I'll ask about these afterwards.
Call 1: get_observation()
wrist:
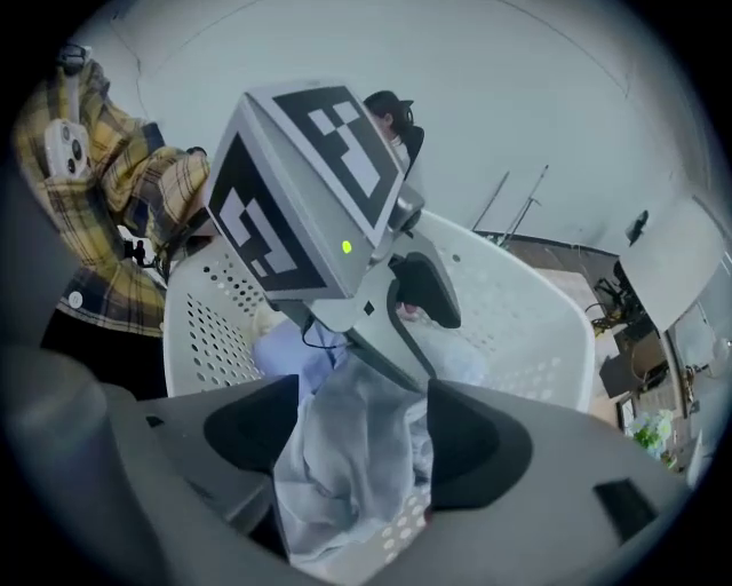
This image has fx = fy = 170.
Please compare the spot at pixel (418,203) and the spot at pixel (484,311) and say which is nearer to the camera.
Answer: spot at pixel (418,203)
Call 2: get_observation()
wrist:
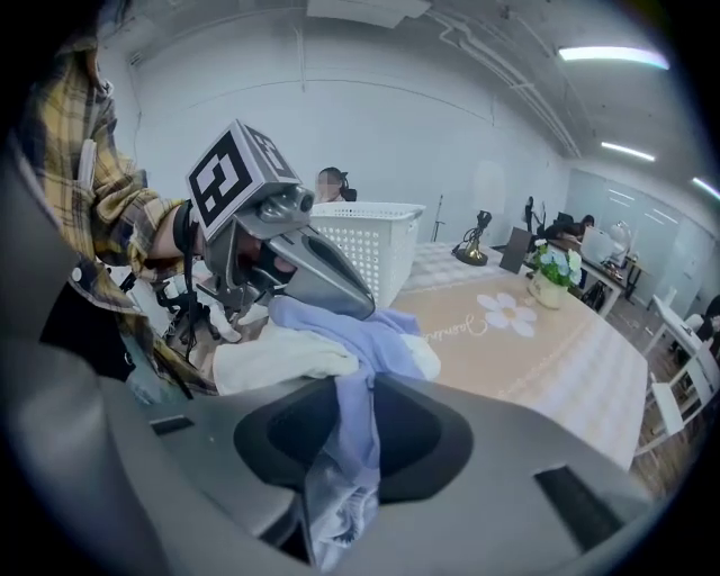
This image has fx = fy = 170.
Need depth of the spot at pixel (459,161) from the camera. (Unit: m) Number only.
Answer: 1.642
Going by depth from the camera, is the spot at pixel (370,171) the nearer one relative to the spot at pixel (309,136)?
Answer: no
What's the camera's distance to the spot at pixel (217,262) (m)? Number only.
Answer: 0.100
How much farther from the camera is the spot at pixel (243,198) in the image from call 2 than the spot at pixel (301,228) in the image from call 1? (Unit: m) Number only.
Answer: 0.035
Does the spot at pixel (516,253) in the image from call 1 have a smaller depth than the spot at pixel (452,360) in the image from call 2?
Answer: no
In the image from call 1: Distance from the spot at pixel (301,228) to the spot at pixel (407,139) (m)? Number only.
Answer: 0.907
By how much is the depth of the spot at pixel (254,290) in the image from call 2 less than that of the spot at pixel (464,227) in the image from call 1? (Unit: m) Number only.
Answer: 1.350
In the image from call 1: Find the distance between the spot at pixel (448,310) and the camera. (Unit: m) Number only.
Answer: 0.149
